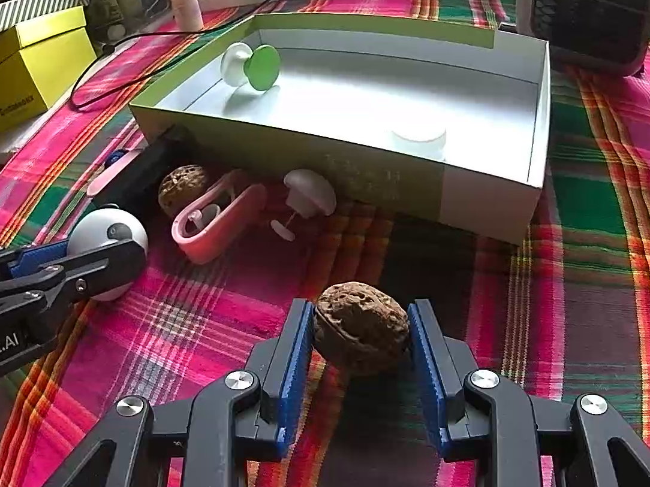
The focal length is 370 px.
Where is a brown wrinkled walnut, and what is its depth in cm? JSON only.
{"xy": [360, 327], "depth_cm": 10.6}
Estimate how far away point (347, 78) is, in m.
0.247
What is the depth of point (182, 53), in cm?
34.5
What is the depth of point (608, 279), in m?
0.131
